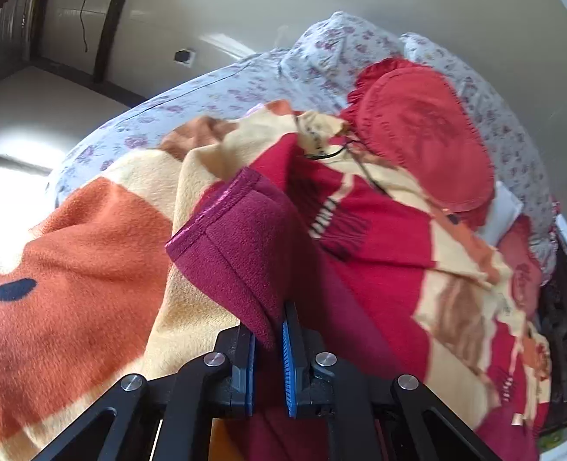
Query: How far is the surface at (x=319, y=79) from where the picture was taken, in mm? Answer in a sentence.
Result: The surface at (x=319, y=79) lies at roughly 633 millimeters from the camera.
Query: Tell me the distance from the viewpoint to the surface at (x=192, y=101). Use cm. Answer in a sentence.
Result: The estimated depth of the surface at (x=192, y=101) from the camera is 36.9 centimeters.
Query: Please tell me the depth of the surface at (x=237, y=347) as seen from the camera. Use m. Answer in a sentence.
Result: The surface at (x=237, y=347) lies at roughly 0.085 meters from the camera.
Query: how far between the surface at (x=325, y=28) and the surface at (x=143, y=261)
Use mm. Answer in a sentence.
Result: As the crow flies, the surface at (x=325, y=28) to the surface at (x=143, y=261) is 739 millimeters.
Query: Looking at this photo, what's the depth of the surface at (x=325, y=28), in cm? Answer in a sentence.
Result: Measured from the camera, the surface at (x=325, y=28) is 56.7 centimeters away.
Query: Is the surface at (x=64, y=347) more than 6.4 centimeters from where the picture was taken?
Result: Yes.
